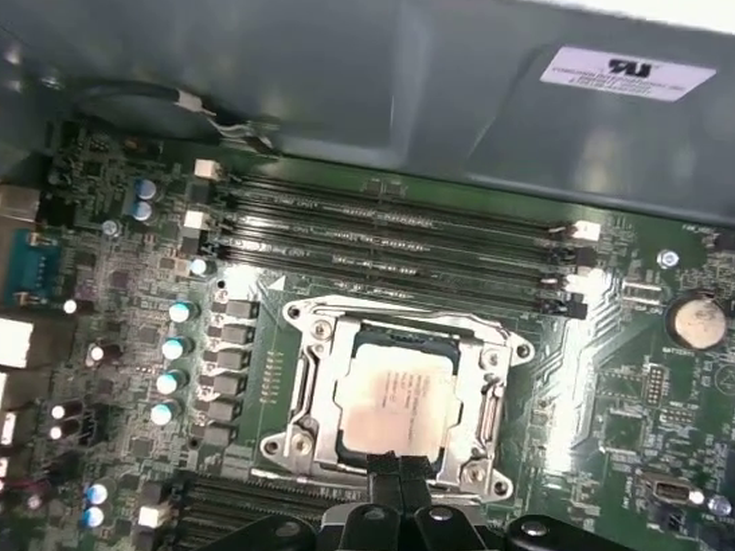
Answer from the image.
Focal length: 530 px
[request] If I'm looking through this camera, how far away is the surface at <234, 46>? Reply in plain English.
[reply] Roughly 13.3 cm from the viewpoint.
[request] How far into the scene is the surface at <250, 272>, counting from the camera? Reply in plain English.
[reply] 22.1 cm.
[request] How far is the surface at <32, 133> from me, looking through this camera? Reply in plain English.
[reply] 17.5 cm or so.
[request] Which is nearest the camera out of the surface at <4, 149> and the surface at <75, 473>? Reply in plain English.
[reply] the surface at <4, 149>
